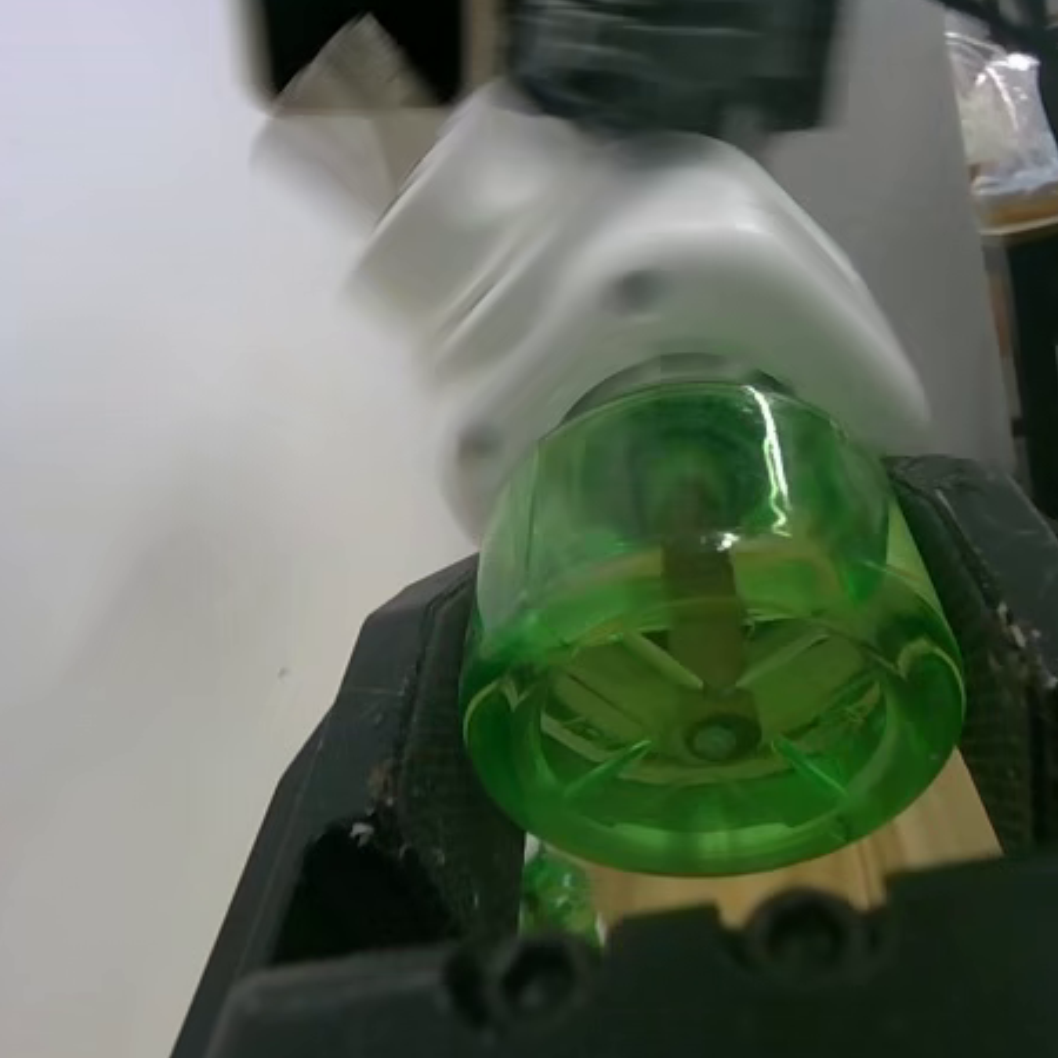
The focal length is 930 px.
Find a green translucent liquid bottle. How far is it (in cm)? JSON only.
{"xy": [713, 678], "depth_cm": 8.0}
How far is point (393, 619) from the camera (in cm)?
8.5
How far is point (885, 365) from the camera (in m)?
0.100
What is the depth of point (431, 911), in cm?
6.8
